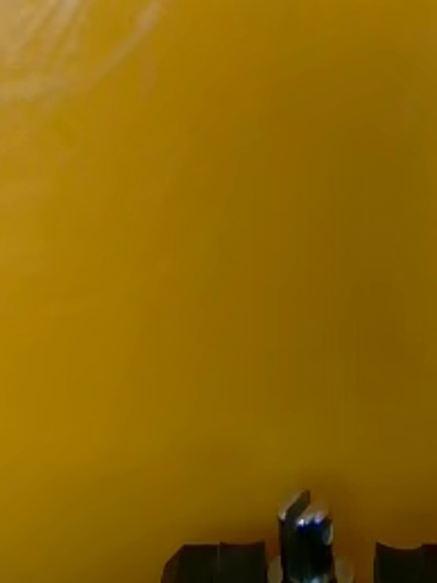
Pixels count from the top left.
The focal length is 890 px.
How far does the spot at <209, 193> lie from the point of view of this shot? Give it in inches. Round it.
About 4 inches.
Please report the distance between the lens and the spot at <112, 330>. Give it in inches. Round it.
About 4 inches.
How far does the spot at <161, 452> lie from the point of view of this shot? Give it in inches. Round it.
About 4 inches.
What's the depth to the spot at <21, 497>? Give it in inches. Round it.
About 4 inches.
